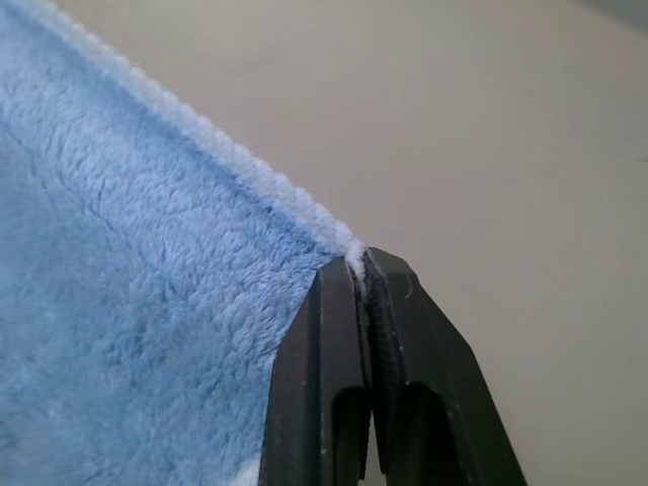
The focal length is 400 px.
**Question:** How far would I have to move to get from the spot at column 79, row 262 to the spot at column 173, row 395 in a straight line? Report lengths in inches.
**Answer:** 1.8

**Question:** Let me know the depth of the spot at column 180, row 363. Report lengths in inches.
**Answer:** 3.7

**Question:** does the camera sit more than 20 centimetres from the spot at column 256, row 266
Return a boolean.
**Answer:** False

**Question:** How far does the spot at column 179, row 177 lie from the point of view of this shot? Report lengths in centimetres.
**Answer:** 11.2

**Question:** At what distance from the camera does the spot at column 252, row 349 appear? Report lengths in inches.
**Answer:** 3.7

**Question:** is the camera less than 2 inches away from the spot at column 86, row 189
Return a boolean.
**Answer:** False

